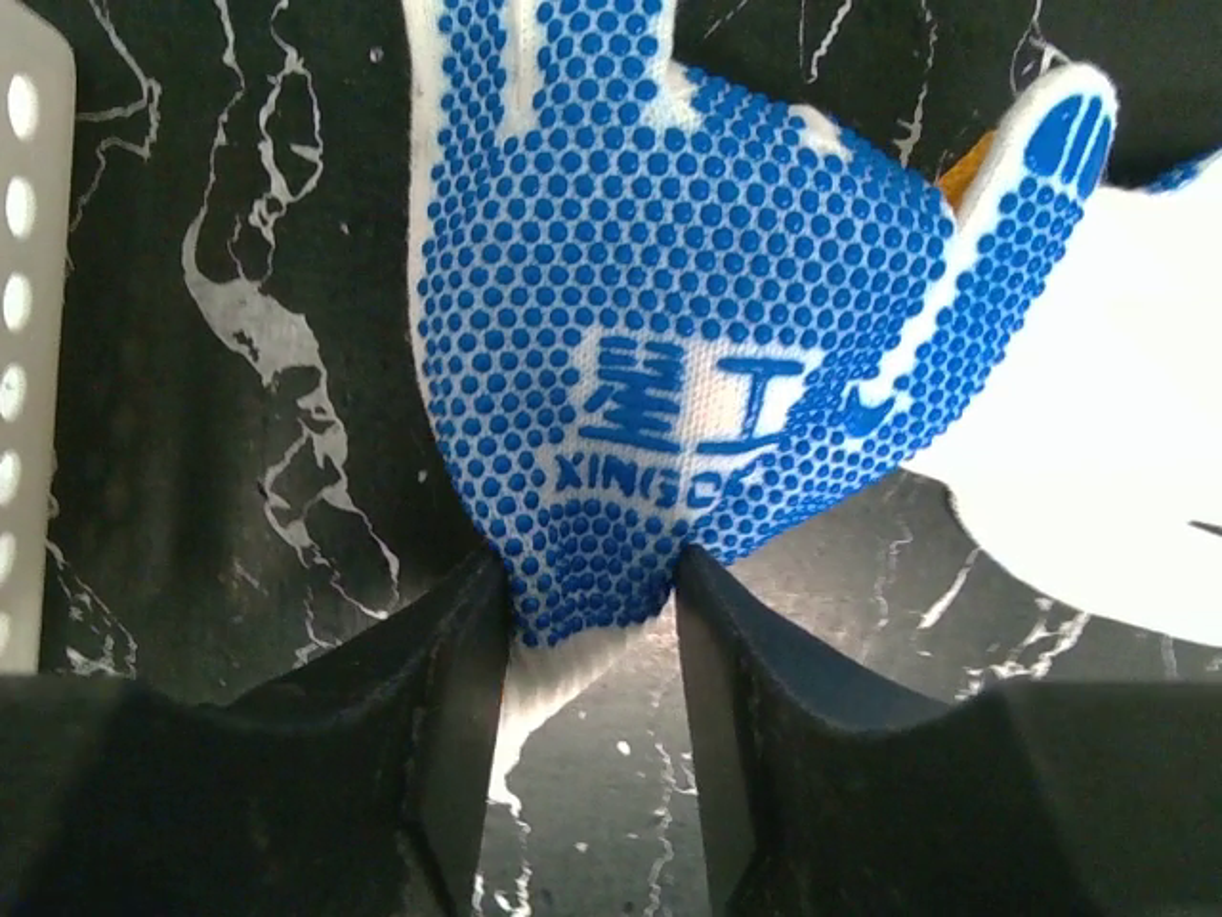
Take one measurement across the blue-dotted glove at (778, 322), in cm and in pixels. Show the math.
Real size ≈ 10.8 cm
Edge pixels: (411, 322), (1022, 322)
Size in pixels = 1022 − 411 = 611 px
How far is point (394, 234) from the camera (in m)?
0.148
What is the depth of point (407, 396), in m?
0.157
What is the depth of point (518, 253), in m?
0.117
